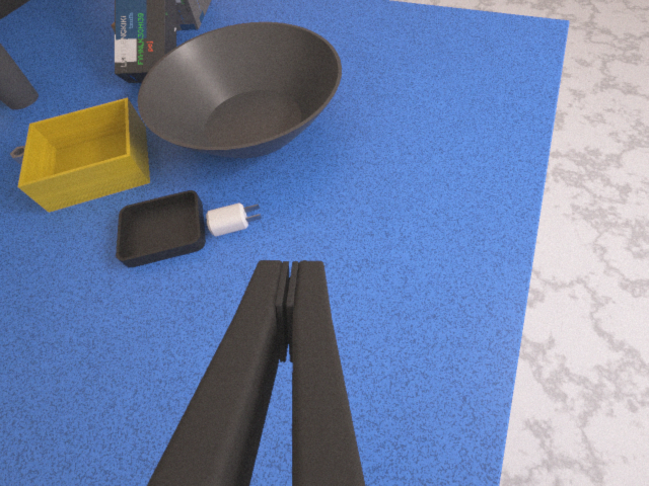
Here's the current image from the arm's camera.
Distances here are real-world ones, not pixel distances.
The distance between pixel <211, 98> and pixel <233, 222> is 21 centimetres.
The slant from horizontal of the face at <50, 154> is 89°.
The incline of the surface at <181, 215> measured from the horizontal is 0°.
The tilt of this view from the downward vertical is 32°.
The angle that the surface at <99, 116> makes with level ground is 90°.
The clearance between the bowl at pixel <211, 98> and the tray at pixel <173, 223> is 4 centimetres.
